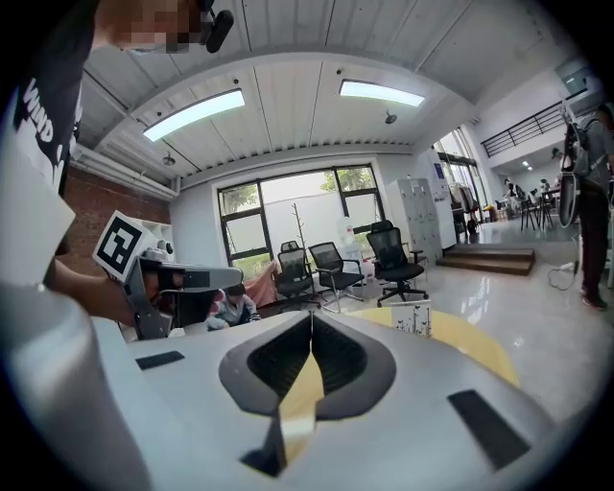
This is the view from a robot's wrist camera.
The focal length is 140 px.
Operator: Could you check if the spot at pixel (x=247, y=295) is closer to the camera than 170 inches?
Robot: yes
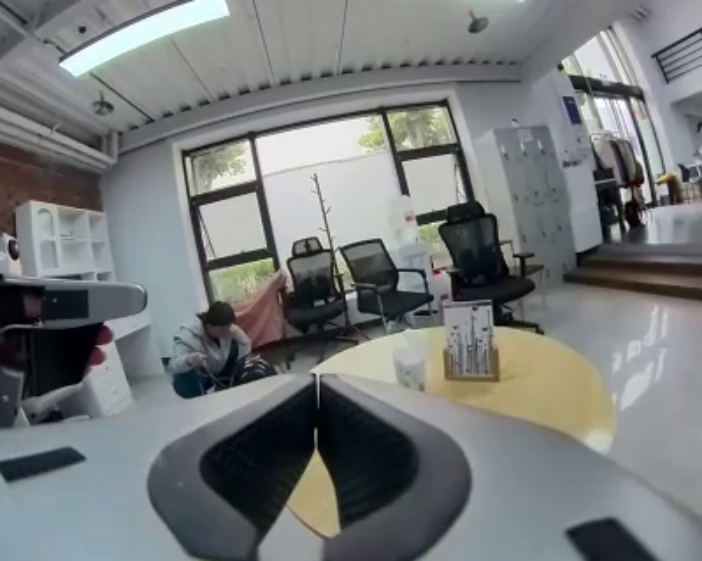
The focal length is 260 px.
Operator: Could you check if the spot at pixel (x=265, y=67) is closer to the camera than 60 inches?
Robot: no
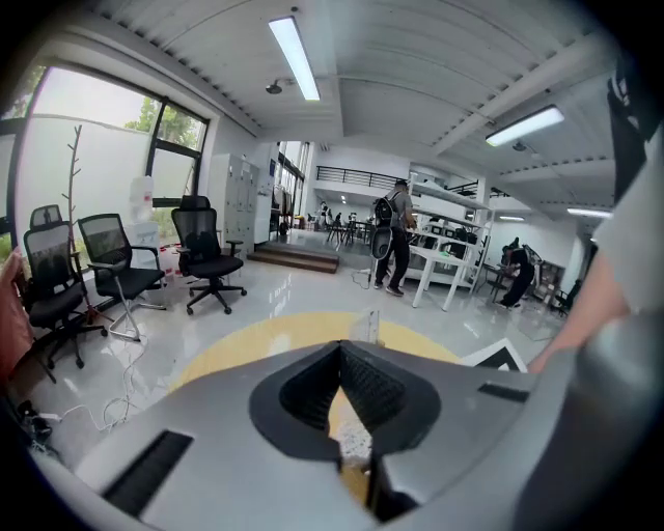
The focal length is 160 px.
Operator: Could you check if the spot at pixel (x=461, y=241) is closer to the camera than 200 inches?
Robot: yes
